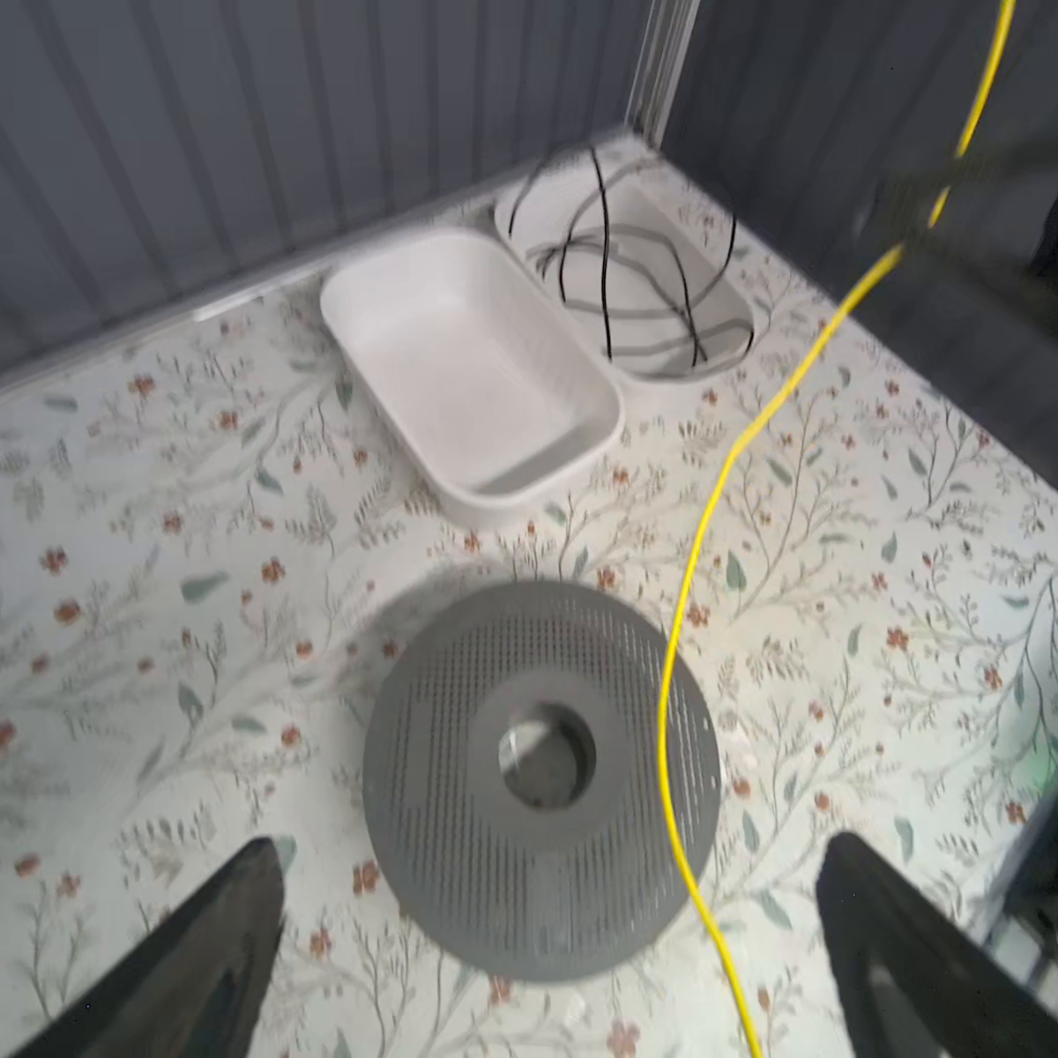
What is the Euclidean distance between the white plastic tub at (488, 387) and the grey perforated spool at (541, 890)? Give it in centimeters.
37 cm
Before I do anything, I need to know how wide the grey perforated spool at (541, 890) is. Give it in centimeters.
16 cm
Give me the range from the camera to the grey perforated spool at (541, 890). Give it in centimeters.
30 cm
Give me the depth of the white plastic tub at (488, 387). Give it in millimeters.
521 mm
